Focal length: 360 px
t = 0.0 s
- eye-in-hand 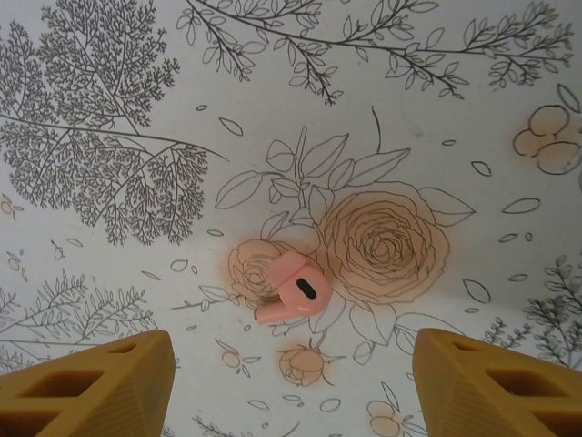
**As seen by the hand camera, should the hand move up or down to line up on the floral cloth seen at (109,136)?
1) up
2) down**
1

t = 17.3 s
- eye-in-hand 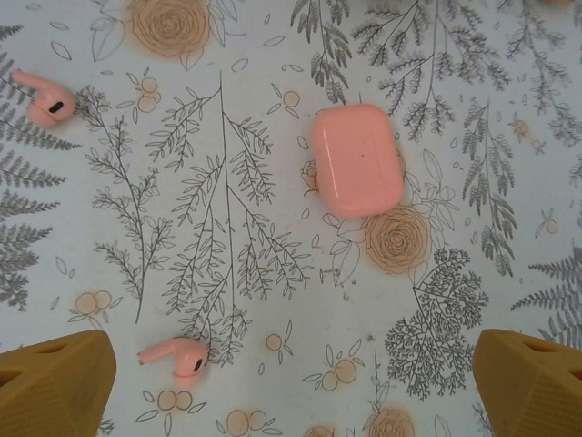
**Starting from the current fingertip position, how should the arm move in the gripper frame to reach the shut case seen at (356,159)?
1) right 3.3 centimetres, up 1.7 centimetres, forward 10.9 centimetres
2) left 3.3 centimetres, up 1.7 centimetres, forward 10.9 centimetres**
1

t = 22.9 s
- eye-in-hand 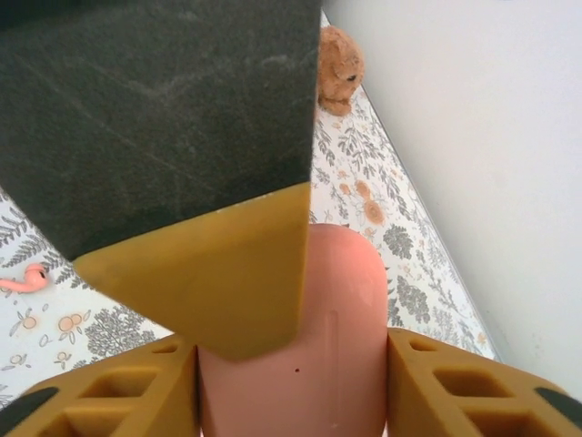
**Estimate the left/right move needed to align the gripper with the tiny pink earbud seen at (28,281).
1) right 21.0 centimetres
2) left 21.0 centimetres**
2

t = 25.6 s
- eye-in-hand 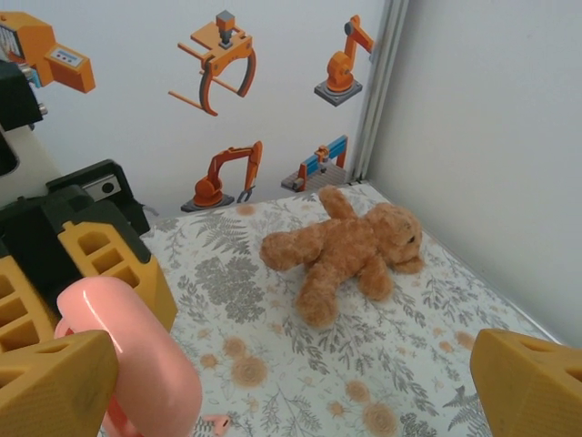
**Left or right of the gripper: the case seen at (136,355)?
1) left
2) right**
1

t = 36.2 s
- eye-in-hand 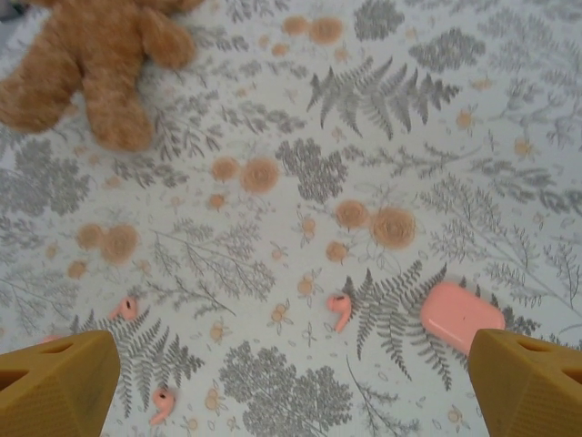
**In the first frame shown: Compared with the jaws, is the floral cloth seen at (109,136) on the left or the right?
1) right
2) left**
2

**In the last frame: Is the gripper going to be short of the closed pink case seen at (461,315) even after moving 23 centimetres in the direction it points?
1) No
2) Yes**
1

